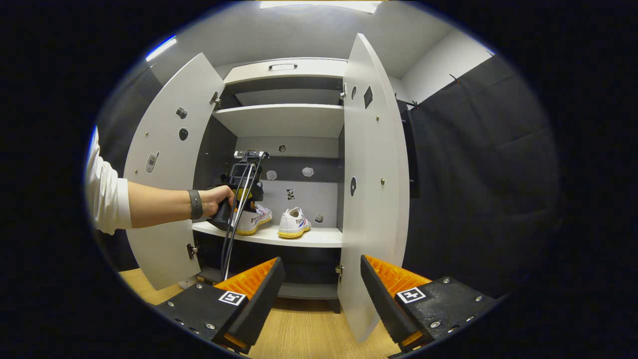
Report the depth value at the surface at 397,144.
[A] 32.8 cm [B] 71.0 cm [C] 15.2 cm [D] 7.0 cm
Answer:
C
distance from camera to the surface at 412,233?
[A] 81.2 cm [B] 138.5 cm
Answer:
A
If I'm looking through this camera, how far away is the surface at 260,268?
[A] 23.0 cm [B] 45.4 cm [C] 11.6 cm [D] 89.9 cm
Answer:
C
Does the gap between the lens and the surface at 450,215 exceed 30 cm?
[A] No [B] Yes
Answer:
B
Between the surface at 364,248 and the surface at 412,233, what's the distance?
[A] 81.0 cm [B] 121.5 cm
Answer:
A
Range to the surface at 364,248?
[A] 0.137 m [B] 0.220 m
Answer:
B
